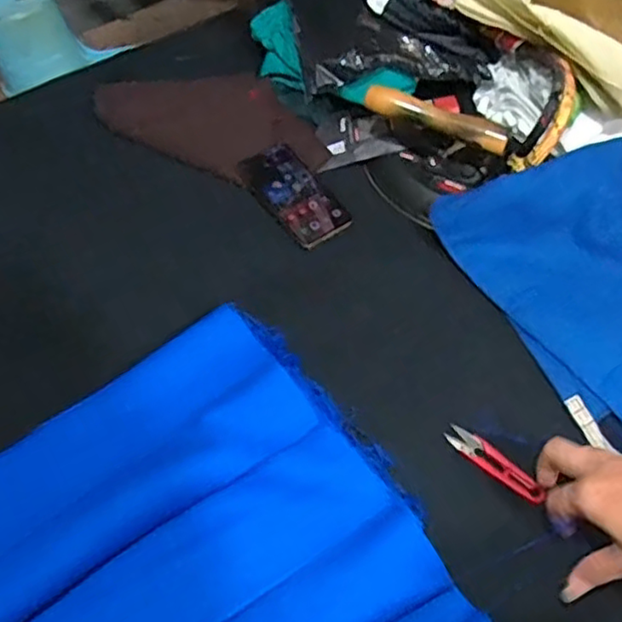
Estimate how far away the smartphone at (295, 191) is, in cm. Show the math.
Opposite edges: (256, 154), (330, 237)
Actual size across the view ≈ 14.2 cm
Size in the image = √((330 - 256)² + (237 - 154)²) = 111 px
Focal length ≈ 650 px
Distance = focal length · actual size / size in the image = 650 · 14.2 / 111 = 83.2 cm
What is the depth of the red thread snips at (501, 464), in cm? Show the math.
Opposite edges: (451, 427), (545, 498)
Actual size across the view ≈ 11.2 cm
Size in the image = √((545 - 451)² + (498 - 427)²) = 118 px
Distance = focal length · actual size / size in the image = 650 · 11.2 / 118 = 61.7 cm
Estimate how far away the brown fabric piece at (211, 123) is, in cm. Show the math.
Opposite edges: (94, 94), (329, 157)
Actual size across the view ≈ 34.0 cm
Size in the image = √((329 - 94)² + (157 - 94)²) = 243 px
Distance = focal length · actual size / size in the image = 650 · 34.0 / 243 = 90.9 cm
